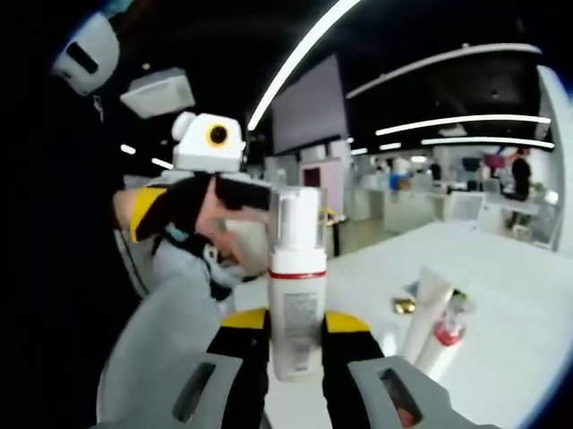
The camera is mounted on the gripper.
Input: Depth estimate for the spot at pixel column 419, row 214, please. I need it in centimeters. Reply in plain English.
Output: The spot at pixel column 419, row 214 sits 229.8 cm from the camera.
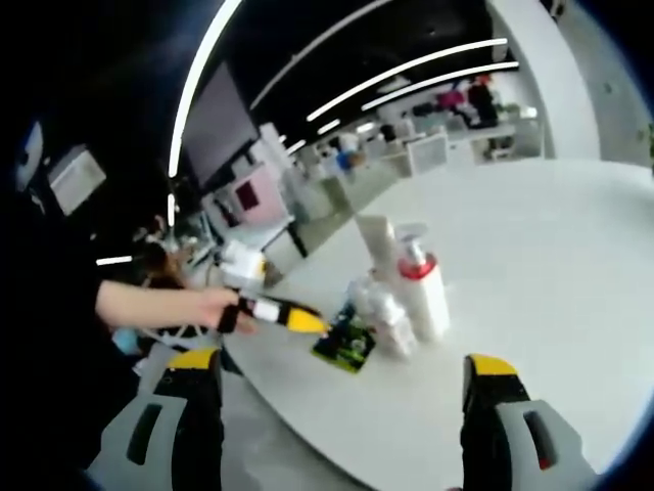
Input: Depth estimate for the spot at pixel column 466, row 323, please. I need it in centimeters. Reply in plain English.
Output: The spot at pixel column 466, row 323 sits 26.5 cm from the camera.
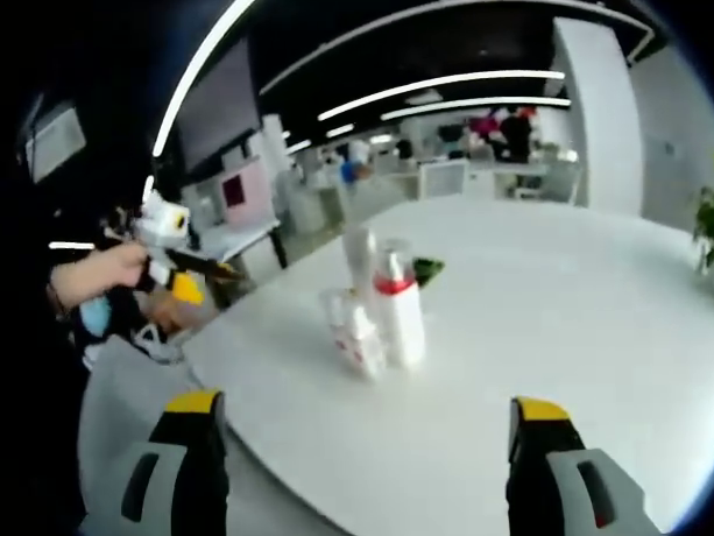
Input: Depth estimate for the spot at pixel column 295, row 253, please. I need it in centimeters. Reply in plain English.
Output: The spot at pixel column 295, row 253 sits 319.2 cm from the camera.
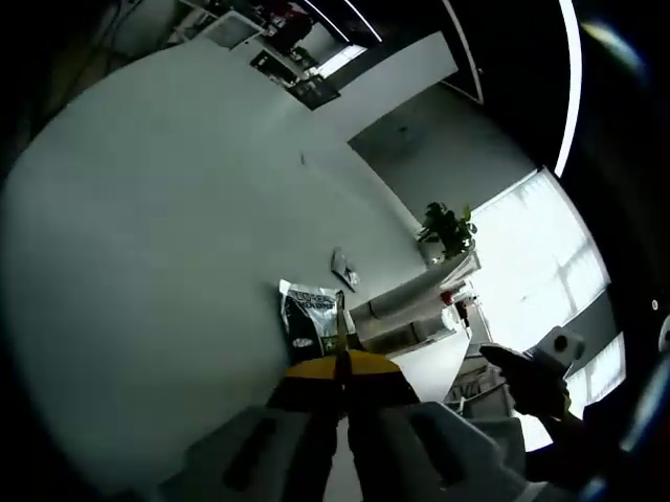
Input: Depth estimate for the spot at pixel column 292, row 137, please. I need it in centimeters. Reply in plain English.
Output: The spot at pixel column 292, row 137 sits 48.5 cm from the camera.
